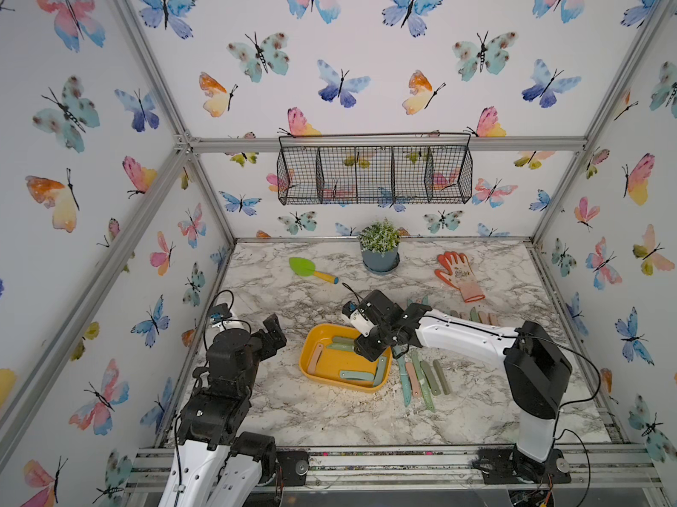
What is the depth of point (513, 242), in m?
1.231
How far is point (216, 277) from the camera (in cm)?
118.0
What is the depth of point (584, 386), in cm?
88.0
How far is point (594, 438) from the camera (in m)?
0.803
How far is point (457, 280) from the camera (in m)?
1.089
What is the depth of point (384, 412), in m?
0.839
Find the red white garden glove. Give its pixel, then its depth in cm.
(457, 270), 111.3 cm
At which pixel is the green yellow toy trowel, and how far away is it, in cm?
(303, 267), 115.9 cm
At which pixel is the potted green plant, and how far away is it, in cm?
(380, 241), 101.0 cm
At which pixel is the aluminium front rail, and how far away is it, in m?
(331, 469), 0.765 m
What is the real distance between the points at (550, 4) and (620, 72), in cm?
26.0
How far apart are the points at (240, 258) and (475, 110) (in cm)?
91.9
